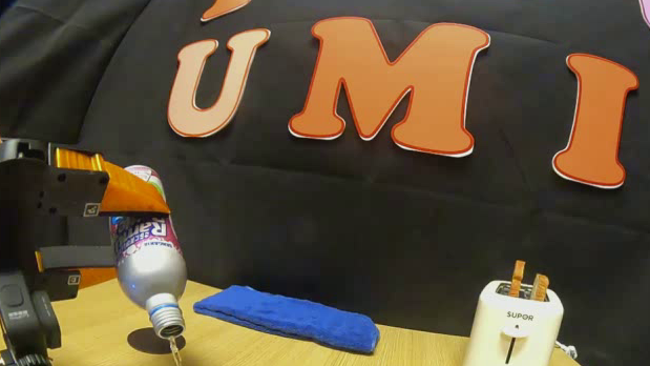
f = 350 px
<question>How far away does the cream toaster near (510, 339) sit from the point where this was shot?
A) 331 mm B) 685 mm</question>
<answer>A) 331 mm</answer>
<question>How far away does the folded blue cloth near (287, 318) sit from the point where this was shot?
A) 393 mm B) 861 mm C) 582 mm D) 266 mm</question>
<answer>C) 582 mm</answer>
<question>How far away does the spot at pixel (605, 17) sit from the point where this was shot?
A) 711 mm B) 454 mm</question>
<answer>B) 454 mm</answer>
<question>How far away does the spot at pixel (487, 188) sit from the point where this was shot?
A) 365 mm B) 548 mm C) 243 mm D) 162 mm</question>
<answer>B) 548 mm</answer>
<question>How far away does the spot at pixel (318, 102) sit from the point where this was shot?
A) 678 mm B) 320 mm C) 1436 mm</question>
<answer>A) 678 mm</answer>
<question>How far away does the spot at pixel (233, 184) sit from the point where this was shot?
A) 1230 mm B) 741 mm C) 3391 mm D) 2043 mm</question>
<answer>B) 741 mm</answer>
